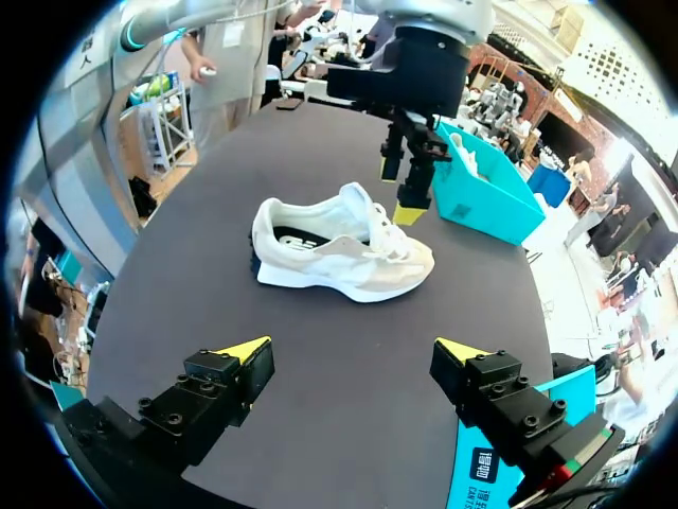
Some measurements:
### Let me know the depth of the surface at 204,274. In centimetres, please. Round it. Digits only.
30

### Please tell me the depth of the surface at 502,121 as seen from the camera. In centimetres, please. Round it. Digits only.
298

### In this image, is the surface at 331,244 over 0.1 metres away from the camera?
Yes

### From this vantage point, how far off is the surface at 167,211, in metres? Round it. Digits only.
0.34

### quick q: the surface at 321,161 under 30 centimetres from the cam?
No

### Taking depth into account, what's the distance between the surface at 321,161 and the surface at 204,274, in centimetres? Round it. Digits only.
39

